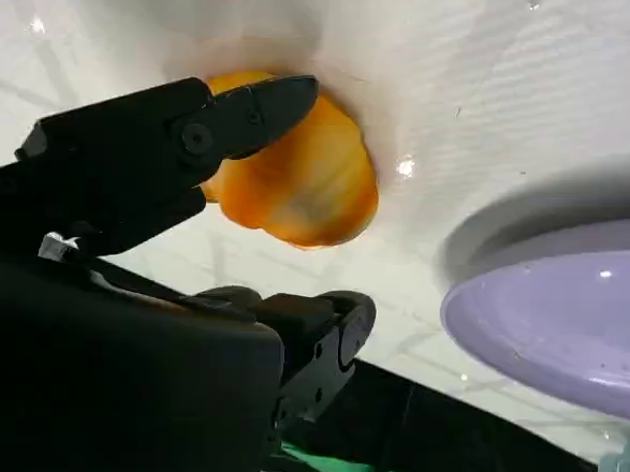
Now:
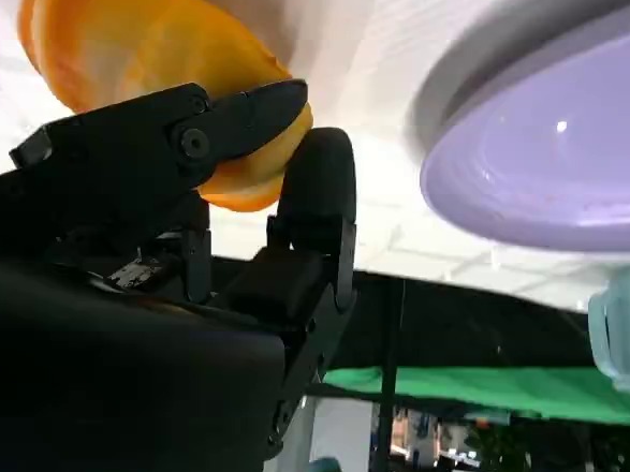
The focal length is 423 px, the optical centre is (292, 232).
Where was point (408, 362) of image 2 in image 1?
[402, 469]
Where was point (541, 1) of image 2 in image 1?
[572, 191]
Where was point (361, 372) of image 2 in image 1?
[349, 466]
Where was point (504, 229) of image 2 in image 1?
[518, 368]
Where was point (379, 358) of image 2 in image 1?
[371, 458]
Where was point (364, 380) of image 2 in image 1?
out of view
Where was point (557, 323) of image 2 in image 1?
[571, 466]
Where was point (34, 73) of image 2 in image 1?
hidden
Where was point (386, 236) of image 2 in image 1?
[402, 341]
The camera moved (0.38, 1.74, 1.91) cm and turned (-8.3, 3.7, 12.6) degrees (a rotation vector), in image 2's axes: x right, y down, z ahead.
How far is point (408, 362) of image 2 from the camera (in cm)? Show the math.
Match in image 1: (402, 469)
Lens distortion: small
With the camera's turn undone = (402, 469) rotated by (8.3, -3.7, -12.6) degrees = (406, 367)
Shift in y = 367 − 362 = 5 px, too small to triangulate
Estimated depth ≈ 78.4 cm
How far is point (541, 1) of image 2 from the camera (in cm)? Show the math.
Match in image 1: (572, 191)
Lens distortion: small
With the camera's turn undone = (572, 191) rotated by (8.3, -3.7, -12.6) degrees = (521, 73)
Shift in y = 73 − 1 = 72 px
Pixels from centre = 73 − 232 = -159 px
Depth = (focal length × move down − pixels from centre × move ahead) / shift = (423 × 1.74 − (-159) × 1.91) / 72 = (736.02 − (-303.69)) / 72 = 1039.71 / 72 = 14.4 cm
